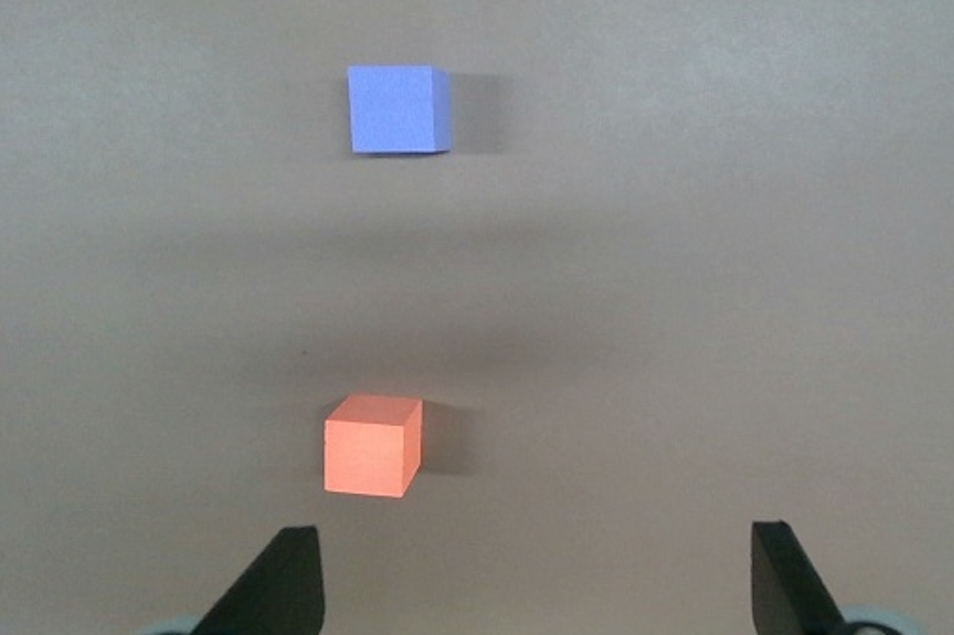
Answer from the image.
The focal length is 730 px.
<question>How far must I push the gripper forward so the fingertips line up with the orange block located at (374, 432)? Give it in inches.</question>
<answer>about 15.4in</answer>
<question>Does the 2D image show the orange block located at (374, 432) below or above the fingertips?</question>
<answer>above</answer>
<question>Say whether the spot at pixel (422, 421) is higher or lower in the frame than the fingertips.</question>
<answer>higher</answer>
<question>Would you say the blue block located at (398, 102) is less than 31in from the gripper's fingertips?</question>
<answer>yes</answer>
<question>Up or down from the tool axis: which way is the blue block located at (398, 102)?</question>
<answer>up</answer>
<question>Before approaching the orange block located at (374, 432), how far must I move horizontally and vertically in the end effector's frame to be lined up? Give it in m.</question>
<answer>0.149m to the left, 0.111m down</answer>
